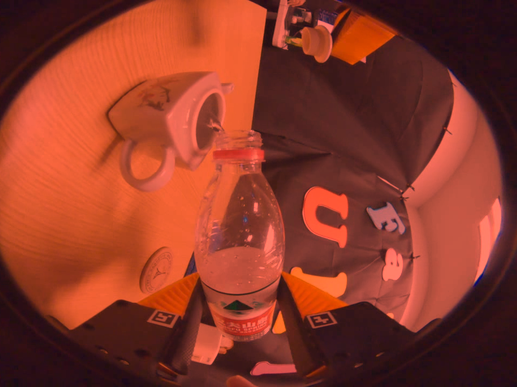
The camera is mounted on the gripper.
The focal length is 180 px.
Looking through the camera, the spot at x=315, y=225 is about 713 mm away.
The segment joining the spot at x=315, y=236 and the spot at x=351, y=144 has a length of 565 mm.
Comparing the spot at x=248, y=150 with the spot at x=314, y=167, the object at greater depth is the spot at x=314, y=167.
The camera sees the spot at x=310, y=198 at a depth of 738 mm.
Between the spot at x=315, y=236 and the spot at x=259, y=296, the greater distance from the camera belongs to the spot at x=315, y=236.
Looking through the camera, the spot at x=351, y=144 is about 811 mm away.
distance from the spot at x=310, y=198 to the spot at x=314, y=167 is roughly 166 mm
